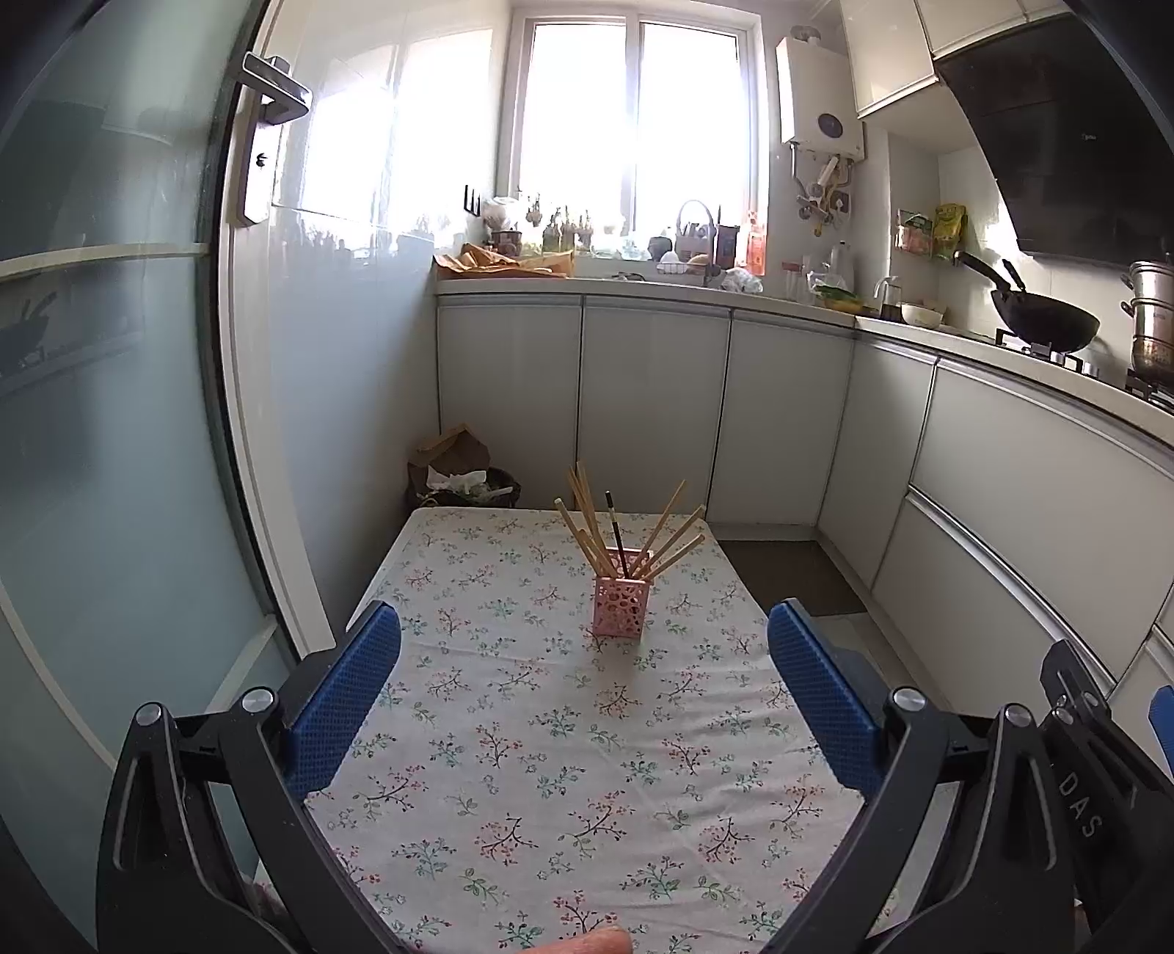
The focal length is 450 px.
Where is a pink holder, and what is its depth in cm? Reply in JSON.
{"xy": [621, 601], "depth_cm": 56.6}
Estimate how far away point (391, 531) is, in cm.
95.3
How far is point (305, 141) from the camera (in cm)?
41.5
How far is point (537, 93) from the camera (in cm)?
138.3
